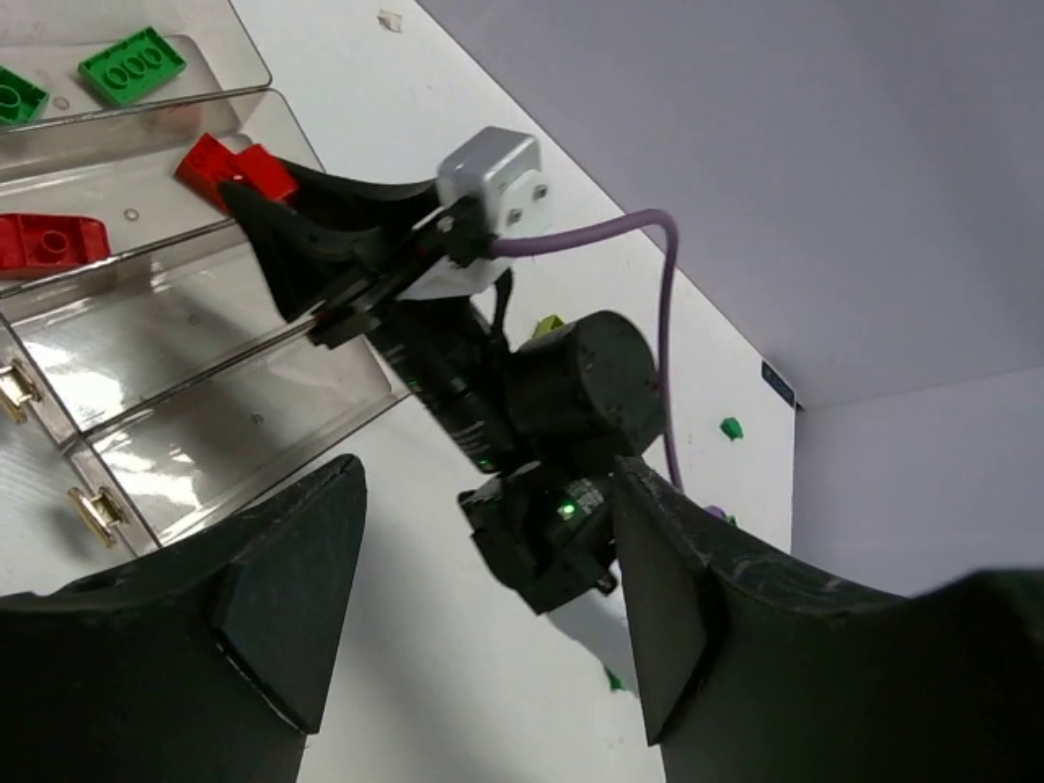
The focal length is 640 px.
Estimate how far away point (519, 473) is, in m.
0.332
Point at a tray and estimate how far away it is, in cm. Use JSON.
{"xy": [44, 33], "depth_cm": 40.3}
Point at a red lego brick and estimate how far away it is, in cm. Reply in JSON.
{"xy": [41, 245], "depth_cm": 36.5}
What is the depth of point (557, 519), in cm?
32.3
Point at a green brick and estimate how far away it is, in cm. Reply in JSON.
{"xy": [139, 64], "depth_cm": 43.5}
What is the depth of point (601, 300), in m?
0.752
